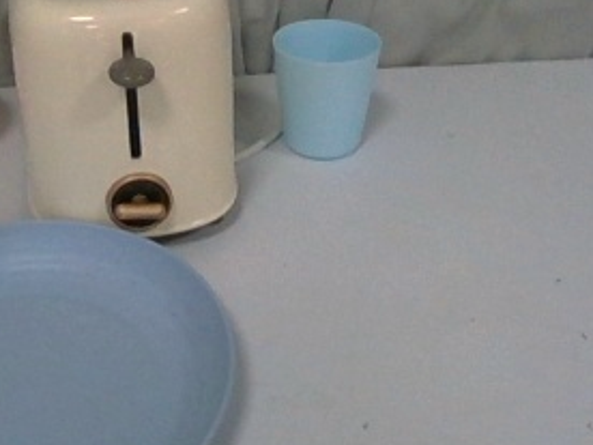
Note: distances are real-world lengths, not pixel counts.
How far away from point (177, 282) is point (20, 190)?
0.17 m

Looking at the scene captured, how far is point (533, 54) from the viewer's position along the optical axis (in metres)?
0.78

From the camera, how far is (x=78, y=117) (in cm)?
46.9

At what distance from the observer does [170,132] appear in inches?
19.16

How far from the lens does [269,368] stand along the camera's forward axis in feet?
1.51

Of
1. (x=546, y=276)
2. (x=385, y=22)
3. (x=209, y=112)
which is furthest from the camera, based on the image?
(x=385, y=22)

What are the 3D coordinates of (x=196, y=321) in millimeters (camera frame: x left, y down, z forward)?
(54, 52, 460)

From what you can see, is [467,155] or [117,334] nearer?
[117,334]

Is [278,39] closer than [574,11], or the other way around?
[278,39]

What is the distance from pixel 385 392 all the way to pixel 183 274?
0.404 ft

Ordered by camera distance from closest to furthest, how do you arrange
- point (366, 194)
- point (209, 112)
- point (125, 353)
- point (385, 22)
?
1. point (125, 353)
2. point (209, 112)
3. point (366, 194)
4. point (385, 22)

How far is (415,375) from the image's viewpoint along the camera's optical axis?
0.46 metres

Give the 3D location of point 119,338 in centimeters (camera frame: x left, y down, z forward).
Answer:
(9.6, 6.3, 46.2)

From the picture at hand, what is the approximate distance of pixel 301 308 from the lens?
50.1 cm

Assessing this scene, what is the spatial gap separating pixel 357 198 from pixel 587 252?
5.72 inches

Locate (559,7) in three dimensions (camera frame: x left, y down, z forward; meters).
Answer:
(-0.221, -0.183, 0.747)

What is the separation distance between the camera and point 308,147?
628 millimetres

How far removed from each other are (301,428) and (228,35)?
221 millimetres

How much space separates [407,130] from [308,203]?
127 mm

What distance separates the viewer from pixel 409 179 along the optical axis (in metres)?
0.62

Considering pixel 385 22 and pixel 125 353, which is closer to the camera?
pixel 125 353

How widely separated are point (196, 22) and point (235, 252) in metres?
0.15

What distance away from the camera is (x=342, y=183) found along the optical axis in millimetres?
608
